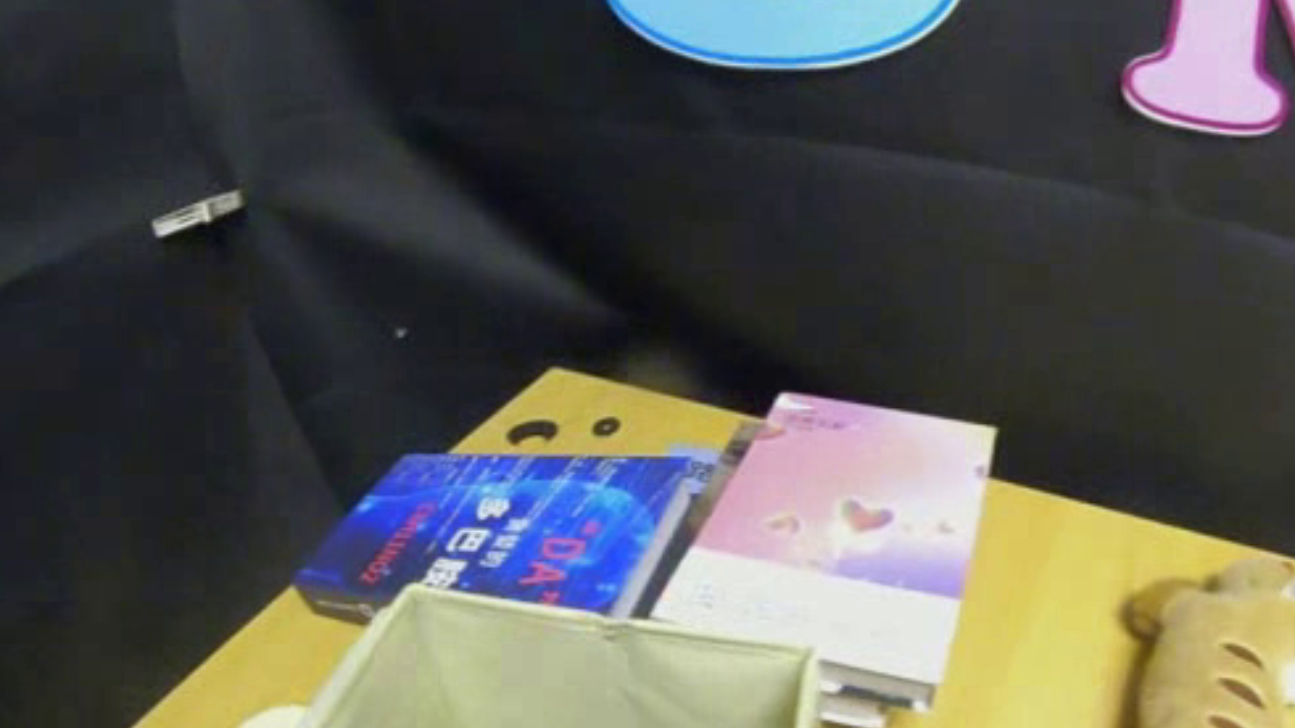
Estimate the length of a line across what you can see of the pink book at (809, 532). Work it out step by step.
True size ~ 16.0 cm
Opposite edges: (714, 508), (969, 574)
Size in pixels = sqrt((969 - 714)**2 + (574 - 508)**2) = 263 px
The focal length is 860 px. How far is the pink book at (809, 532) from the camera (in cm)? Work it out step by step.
Depth = focal length * true size / size in pixels = 860 * 16.0 / 263 = 52.3 cm
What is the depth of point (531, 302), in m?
0.875
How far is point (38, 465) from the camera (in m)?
0.715
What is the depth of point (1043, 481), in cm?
74.7
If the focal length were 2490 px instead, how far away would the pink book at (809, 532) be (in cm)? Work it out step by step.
Depth = focal length * true size / size in pixels = 2490 * 16.0 / 263 = 151.5 cm
